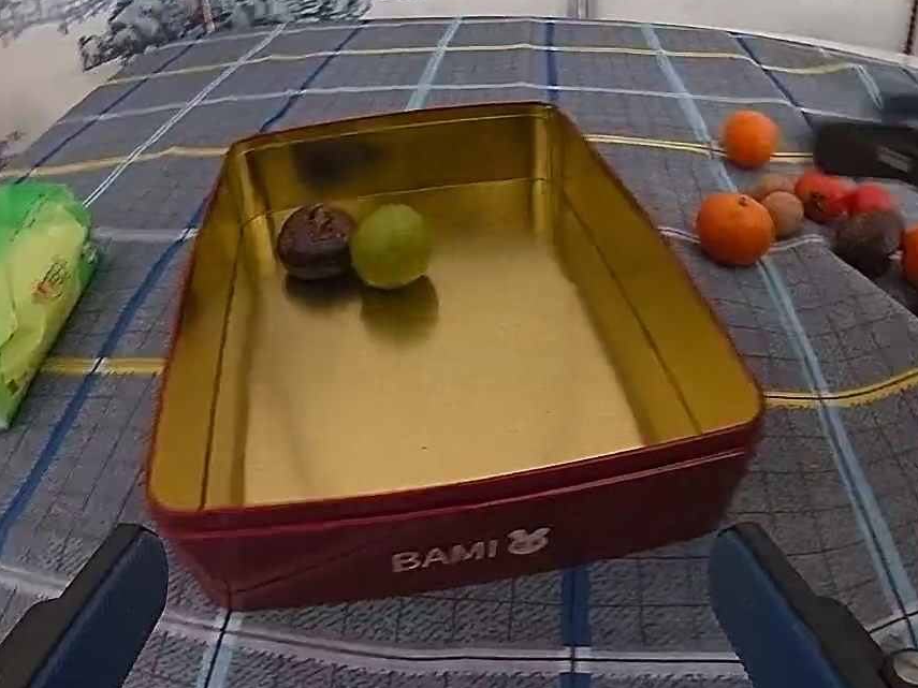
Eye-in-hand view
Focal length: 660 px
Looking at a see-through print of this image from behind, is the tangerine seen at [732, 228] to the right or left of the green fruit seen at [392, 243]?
left

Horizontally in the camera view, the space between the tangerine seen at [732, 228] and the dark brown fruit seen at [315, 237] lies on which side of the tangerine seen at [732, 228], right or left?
left

